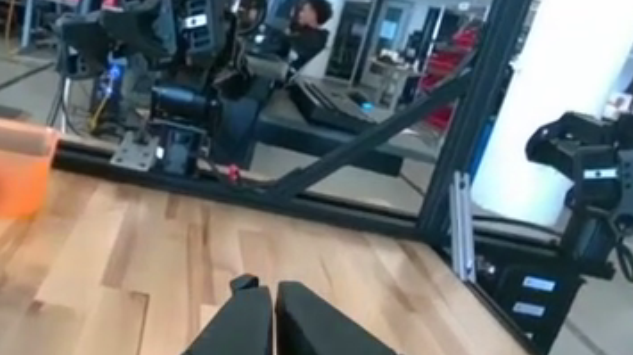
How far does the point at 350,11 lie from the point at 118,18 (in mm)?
3690

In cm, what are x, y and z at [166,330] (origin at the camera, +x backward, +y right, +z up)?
(-41.0, -11.1, -11.3)

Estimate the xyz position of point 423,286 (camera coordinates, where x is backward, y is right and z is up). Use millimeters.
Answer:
(-638, 111, -117)

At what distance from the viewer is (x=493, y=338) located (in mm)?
570

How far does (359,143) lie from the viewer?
0.80m

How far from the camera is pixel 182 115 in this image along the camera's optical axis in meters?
0.69

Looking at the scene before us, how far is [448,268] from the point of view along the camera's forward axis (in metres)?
0.71

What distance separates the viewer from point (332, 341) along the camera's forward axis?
0.259 feet

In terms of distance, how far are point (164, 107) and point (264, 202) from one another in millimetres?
173

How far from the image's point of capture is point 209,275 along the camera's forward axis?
1.670ft

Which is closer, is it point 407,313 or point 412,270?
point 407,313

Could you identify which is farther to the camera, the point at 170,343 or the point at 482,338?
the point at 482,338

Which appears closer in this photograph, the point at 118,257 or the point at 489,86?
the point at 118,257

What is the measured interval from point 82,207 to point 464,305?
410mm

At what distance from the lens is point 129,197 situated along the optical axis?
62.9 cm

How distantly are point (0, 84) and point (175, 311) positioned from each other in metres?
3.42

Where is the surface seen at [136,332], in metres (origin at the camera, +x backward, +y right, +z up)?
(-0.396, -0.130, -0.111)

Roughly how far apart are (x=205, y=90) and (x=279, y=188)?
152 millimetres

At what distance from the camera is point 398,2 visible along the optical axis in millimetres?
4120

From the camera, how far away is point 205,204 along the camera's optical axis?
2.184 feet

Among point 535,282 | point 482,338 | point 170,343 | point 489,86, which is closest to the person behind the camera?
point 170,343

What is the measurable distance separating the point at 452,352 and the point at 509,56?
15.79 inches

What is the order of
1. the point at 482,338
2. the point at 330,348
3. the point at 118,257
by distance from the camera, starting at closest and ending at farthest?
1. the point at 330,348
2. the point at 118,257
3. the point at 482,338
